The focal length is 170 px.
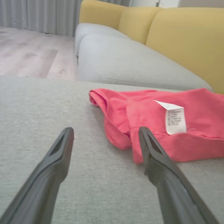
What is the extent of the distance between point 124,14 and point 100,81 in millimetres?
2302

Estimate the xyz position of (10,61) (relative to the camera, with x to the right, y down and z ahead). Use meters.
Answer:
(-0.968, -0.487, 1.550)

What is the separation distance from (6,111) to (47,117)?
0.199ft

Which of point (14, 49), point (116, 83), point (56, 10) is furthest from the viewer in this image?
point (56, 10)

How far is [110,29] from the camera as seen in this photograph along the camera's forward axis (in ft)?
7.08

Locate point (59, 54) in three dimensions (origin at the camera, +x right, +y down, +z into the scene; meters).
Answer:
(-0.654, -0.724, 2.087)

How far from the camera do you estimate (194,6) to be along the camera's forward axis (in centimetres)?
151.6

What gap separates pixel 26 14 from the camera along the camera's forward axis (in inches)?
124.86

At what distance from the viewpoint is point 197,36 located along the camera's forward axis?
0.97 metres

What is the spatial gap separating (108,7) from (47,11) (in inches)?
54.33

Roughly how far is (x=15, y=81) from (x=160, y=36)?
132.9cm

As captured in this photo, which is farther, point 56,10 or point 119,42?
point 56,10

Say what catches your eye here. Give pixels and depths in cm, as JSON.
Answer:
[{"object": "jersey", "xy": [210, 128], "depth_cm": 22.0}]

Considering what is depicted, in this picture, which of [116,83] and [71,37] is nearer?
[116,83]

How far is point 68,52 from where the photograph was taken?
7.317 feet

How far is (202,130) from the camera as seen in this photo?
0.22 meters

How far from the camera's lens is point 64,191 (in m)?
0.16

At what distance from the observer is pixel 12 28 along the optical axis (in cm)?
313.9
